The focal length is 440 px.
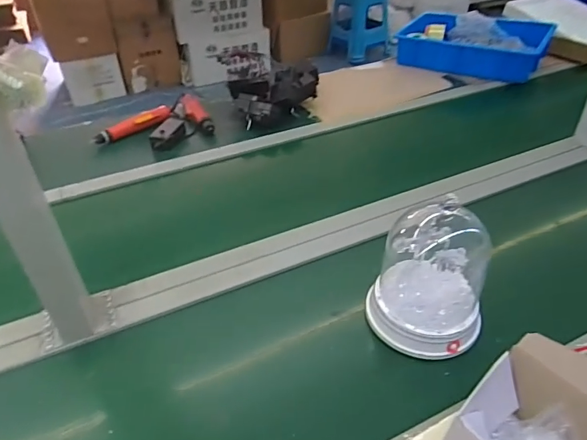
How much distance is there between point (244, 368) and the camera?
0.754 m

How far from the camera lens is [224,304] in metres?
0.763

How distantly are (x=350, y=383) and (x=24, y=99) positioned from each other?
0.561m

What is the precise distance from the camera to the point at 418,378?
59.6cm

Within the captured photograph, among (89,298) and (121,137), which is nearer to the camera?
(89,298)

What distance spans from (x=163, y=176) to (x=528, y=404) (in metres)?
0.766

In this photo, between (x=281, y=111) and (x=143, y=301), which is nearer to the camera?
(x=143, y=301)

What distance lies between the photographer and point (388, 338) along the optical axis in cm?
60.3

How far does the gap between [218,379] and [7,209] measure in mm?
433

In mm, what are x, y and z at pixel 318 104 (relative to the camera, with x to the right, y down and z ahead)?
(66, -309, 1191)

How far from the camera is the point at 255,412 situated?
0.702 m

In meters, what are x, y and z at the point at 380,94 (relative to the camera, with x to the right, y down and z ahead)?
(0.239, -0.346, 1.238)

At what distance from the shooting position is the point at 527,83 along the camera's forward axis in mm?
1251

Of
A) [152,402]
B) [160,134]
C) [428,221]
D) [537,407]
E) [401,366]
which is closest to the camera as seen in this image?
[537,407]

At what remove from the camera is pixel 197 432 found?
707 mm

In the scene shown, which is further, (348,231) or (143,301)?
(348,231)

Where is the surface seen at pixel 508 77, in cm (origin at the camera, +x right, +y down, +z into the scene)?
(59.9, -39.6, 126.7)

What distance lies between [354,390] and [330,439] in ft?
0.253

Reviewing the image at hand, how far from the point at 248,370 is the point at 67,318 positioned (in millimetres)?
314

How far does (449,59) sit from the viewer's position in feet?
4.233

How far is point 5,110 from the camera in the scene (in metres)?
0.450

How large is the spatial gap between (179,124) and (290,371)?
62.5cm

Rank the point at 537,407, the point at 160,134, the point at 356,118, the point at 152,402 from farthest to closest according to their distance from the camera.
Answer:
the point at 356,118
the point at 160,134
the point at 152,402
the point at 537,407
